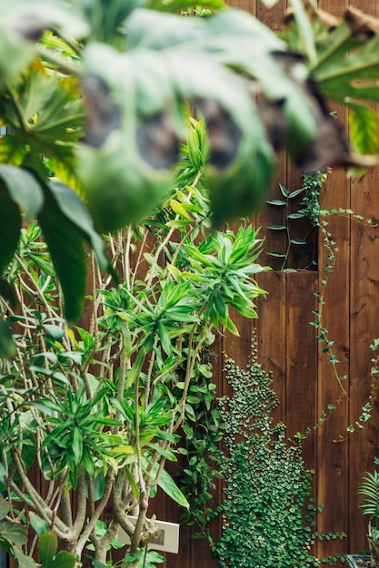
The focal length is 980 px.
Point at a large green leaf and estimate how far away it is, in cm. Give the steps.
Location: (65, 254)
Edges: (47, 187), (78, 318)
Size in pixels = √((78 − 47)² + (318 − 187)²) = 135 px
Real size ≈ 16.6 cm
Distance from the camera = focal length × real size / size in pixels = 980 × 16.6 / 135 = 120.5 cm
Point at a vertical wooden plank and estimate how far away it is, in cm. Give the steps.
Location: (328, 378)
Edges: (331, 553), (336, 171)
Size in pixels = √((336 − 331)² + (553 − 171)²) = 382 px
Real size ≈ 121.3 cm
Distance from the camera = focal length × real size / size in pixels = 980 × 121.3 / 382 = 311.2 cm
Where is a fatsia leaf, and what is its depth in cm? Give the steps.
Location: (124, 147)
Edges: (114, 51), (131, 221)
Size in pixels = √((131 − 114)² + (221 − 51)²) = 171 px
Real size ≈ 16.6 cm
Distance from the camera = focal length × real size / size in pixels = 980 × 16.6 / 171 = 95.1 cm
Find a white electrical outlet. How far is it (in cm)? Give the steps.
Location: (161, 540)
Edges: (118, 532), (178, 539)
Size in pixels = √((178 − 118)² + (539 − 532)²) = 60 px
Real size ≈ 16.0 cm
Distance from the camera = focal length × real size / size in pixels = 980 × 16.0 / 60 = 261.3 cm
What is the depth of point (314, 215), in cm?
309.2
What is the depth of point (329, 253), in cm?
311.3
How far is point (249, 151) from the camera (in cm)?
96.1
